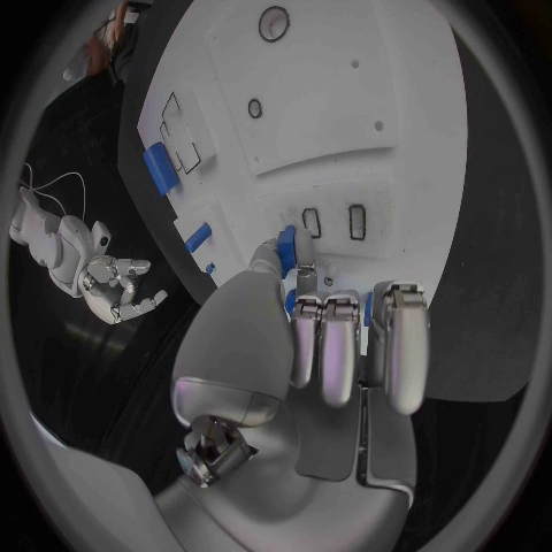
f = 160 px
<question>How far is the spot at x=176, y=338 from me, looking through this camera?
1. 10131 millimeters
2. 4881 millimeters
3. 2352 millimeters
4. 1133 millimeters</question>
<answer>4</answer>
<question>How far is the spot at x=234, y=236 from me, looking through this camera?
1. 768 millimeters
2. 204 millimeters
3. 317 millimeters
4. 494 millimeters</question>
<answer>2</answer>
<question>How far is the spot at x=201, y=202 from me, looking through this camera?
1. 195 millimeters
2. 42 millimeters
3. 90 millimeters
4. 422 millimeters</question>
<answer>1</answer>
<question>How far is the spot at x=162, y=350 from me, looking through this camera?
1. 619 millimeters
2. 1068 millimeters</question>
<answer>2</answer>
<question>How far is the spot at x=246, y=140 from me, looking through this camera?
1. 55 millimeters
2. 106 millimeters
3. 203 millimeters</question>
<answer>2</answer>
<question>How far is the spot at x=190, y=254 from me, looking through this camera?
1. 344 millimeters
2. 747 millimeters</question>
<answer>1</answer>
